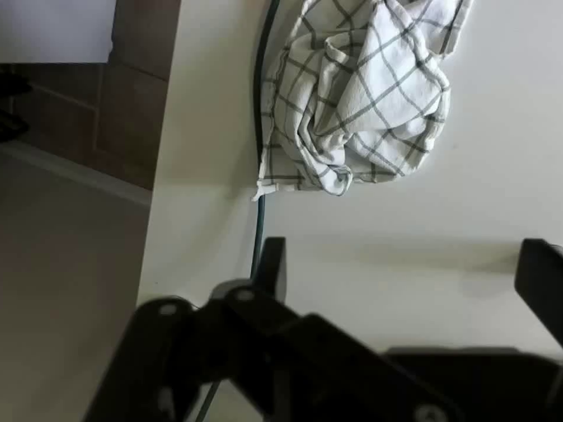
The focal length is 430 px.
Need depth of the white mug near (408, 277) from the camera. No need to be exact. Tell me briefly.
I don't see the white mug anywhere in the frame.

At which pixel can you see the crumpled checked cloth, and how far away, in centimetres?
(365, 99), 41 centimetres

